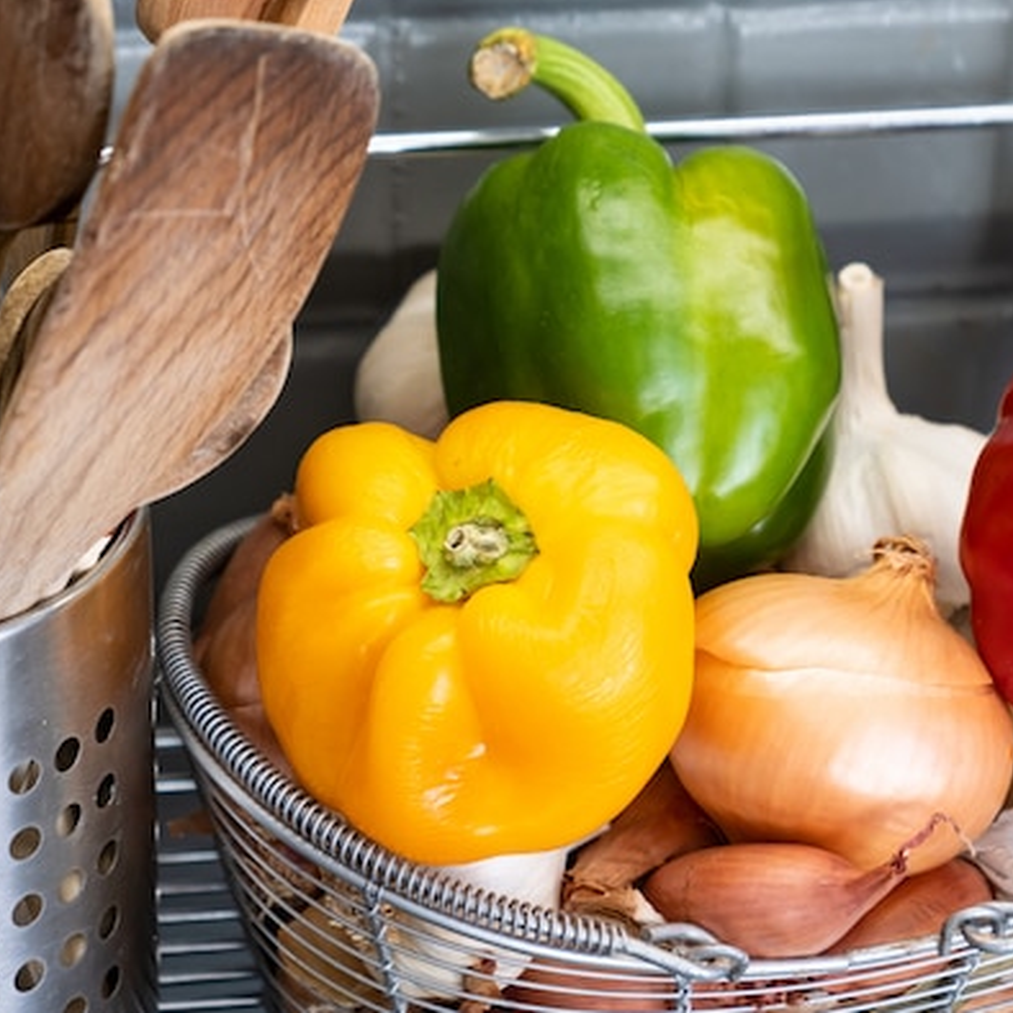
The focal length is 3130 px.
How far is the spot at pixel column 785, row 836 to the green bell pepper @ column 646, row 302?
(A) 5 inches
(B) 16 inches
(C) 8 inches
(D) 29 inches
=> A
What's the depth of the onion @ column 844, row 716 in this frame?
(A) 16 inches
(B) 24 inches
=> B
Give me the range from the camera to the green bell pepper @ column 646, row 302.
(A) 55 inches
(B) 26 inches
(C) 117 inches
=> B
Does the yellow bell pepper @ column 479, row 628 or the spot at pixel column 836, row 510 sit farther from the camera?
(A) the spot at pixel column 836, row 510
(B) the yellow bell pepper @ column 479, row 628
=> A
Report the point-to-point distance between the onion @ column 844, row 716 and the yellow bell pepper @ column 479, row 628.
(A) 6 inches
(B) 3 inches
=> B
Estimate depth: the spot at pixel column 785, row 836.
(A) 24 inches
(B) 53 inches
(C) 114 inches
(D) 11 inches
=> A
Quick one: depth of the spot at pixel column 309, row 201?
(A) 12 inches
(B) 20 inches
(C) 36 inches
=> B
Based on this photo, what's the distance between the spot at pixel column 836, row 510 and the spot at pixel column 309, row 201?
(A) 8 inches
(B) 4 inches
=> A
